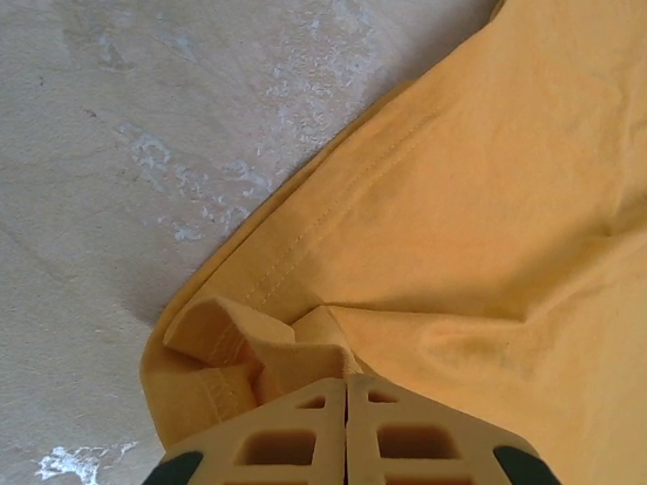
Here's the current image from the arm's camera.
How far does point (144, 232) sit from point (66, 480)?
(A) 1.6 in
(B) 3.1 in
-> (B) 3.1 in
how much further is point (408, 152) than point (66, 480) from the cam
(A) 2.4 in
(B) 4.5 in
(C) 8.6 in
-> (A) 2.4 in
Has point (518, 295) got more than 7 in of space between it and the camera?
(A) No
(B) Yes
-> (B) Yes
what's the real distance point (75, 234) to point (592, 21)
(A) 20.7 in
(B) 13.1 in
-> (B) 13.1 in
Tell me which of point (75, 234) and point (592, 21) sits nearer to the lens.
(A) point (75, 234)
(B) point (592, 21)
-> (A) point (75, 234)
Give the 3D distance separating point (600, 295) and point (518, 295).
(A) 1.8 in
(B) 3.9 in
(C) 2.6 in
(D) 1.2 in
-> (B) 3.9 in
